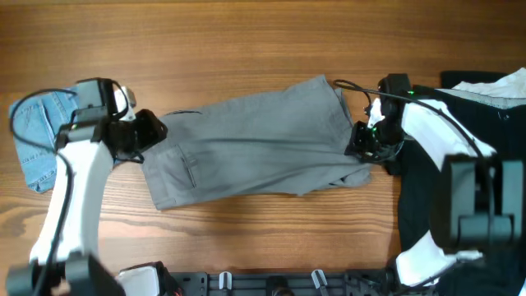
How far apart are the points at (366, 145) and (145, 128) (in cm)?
45.7
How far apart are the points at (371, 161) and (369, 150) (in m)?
0.064
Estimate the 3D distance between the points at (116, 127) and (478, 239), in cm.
53.2
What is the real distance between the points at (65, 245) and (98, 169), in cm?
12.6
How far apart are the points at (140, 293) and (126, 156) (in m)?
0.263
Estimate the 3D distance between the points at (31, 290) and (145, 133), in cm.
37.0
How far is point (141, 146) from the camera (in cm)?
72.5
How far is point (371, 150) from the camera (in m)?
0.799
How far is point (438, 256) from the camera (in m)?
0.530
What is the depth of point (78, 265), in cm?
40.0
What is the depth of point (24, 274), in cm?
39.9
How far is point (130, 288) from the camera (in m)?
0.565
